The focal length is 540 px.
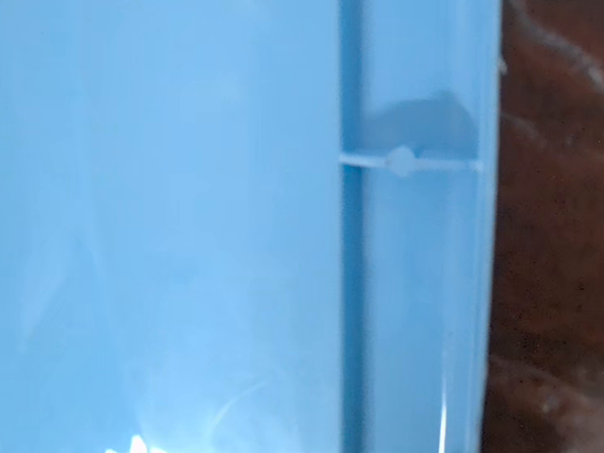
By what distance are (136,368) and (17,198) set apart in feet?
0.116

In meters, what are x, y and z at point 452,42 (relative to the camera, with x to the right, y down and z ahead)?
(0.023, -0.027, 0.082)

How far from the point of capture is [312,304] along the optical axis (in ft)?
0.330

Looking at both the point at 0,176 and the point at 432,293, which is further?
the point at 0,176

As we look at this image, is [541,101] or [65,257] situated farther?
[65,257]

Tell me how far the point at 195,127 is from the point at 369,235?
3.4 centimetres

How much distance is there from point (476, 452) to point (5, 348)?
0.091m

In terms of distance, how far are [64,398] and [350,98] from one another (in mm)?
79

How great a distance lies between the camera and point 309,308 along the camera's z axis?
0.101 metres

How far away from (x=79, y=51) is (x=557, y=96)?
0.080 metres

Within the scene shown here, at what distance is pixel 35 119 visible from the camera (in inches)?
4.36

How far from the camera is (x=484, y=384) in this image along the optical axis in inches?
3.70

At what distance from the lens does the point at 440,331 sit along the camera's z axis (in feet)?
0.307

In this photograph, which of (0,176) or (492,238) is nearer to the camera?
(492,238)

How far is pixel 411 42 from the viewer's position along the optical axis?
3.32 inches

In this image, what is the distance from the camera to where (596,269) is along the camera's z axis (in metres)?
0.084

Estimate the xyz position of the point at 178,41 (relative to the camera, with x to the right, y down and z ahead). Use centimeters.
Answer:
(-1.9, -2.9, 9.8)

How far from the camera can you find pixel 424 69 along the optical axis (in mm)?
85

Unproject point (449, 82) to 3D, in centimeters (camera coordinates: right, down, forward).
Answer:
(2.3, -2.1, 8.3)

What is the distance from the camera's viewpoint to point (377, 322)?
0.097m

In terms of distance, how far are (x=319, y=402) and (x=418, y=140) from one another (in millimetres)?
49
